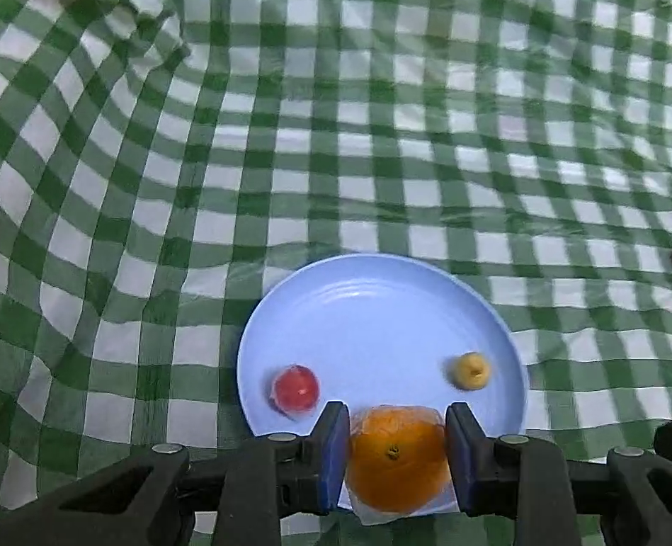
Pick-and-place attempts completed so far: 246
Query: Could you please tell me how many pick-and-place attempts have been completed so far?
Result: So far, 246 pick-and-place attempts have been completed.
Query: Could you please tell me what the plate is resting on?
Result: A checked cloth
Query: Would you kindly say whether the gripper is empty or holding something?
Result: Holding something
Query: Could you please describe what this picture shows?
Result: A gripper holds an orange fruit-like object in clear wrapping over a light-blue plate with a small red item and a small yellowish item, on a green-and-white checked cloth.
Query: Compared with the small red fruit at [296, 389], is the blue plate at [374, 310] closer to the camera? Answer yes or no.
Result: no
Query: Which is at a greater distance from the camera, the green-and-white checked cloth at [416, 62] or the small yellow fruit at [471, 370]?
Result: the green-and-white checked cloth
